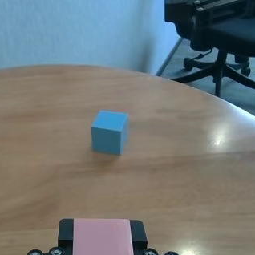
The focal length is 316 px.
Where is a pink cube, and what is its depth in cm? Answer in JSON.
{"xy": [103, 250], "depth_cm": 14.5}
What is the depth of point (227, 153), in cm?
30.7
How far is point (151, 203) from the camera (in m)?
0.27
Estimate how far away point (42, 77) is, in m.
0.46
